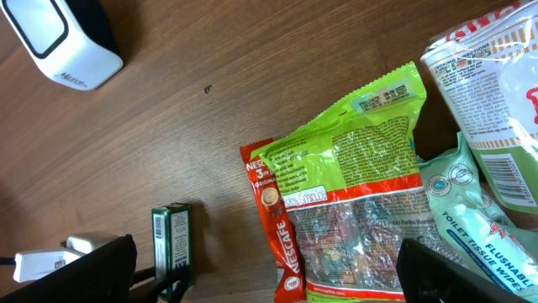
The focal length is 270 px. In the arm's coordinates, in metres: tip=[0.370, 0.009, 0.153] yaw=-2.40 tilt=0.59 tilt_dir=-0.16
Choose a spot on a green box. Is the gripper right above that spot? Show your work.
Green box: at (171, 217)
Going straight down, the gripper lands at: (329, 200)
Error right in the image ≈ -0.159 m
Error up in the image ≈ -0.029 m
Image right, in the arm's axes = (cos(yaw), sin(yaw)) = (cos(-2.40), sin(-2.40)) = (-0.737, -0.675)
Image up, in the arm's axes = (-sin(yaw), cos(yaw)) = (0.675, -0.737)
Move = error right × image right + error up × image up = -0.159 × (-0.737, -0.675) + (-0.029) × (0.675, -0.737) = (0.098, 0.129) m
Target = tip + move = (0.370, 0.009) + (0.098, 0.129) = (0.468, 0.138) m
Distance to move = √(0.098² + 0.129²) = 0.162 m
Lined up (within 0.02 m)? 0.162 ≥ 0.02, so no
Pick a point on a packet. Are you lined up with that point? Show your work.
Packet: at (264, 183)
Going straight down, the gripper lands at: (329, 200)
Error right in the image ≈ -0.064 m
Error up in the image ≈ 0.009 m
Image right, in the arm's axes = (cos(yaw), sin(yaw)) = (cos(-2.40), sin(-2.40)) = (-0.737, -0.675)
Image up, in the arm's axes = (-sin(yaw), cos(yaw)) = (0.675, -0.737)
Move = error right × image right + error up × image up = -0.064 × (-0.737, -0.675) + 0.009 × (0.675, -0.737) = (0.053, 0.037) m
Target = tip + move = (0.370, 0.009) + (0.053, 0.037) = (0.423, 0.046) m
Distance to move = √(0.053² + 0.037²) = 0.065 m
Lined up (within 0.02 m)? 0.065 ≥ 0.02, so no
